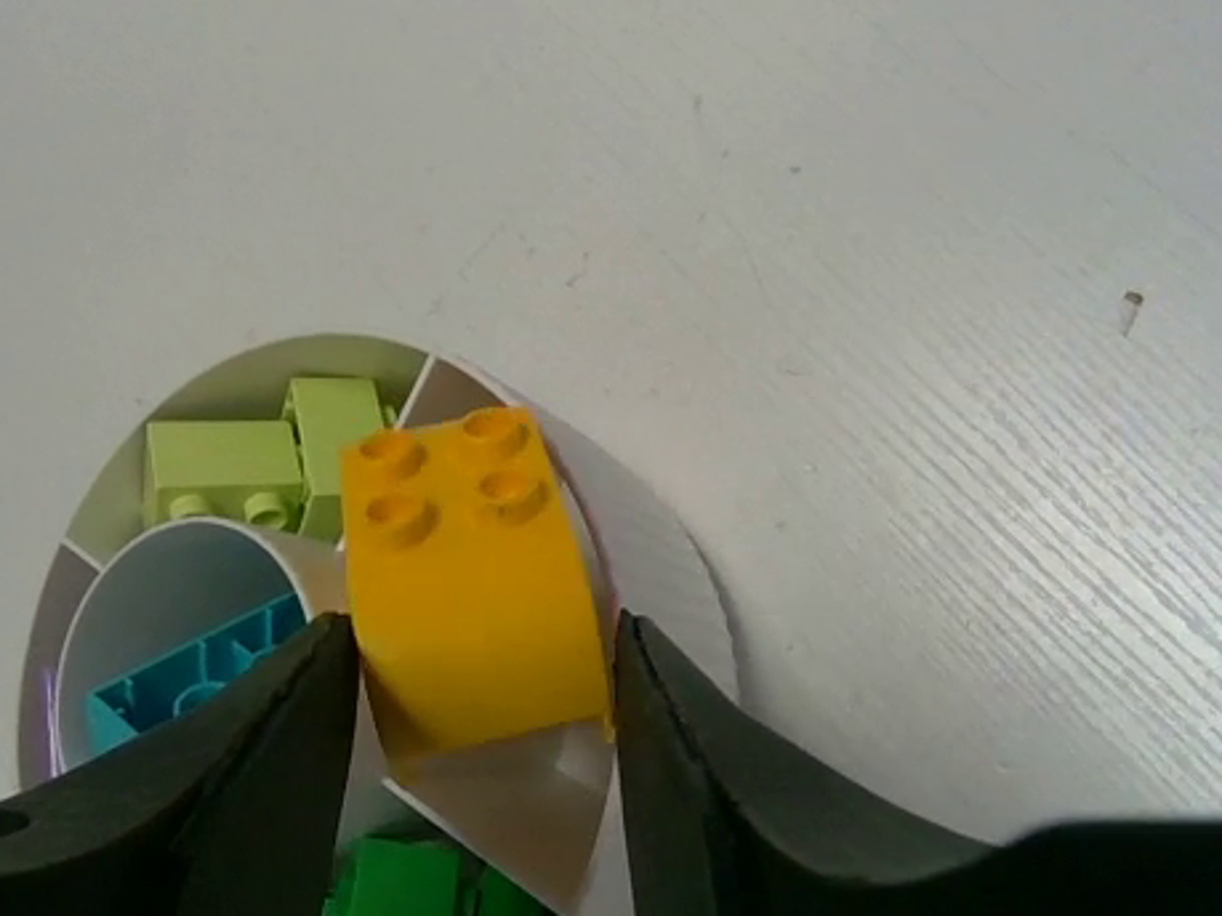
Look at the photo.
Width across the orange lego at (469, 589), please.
The breadth of the orange lego at (469, 589) is about 0.032m.
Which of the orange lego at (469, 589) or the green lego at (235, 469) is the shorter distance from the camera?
Of the orange lego at (469, 589) and the green lego at (235, 469), the camera is closer to the orange lego.
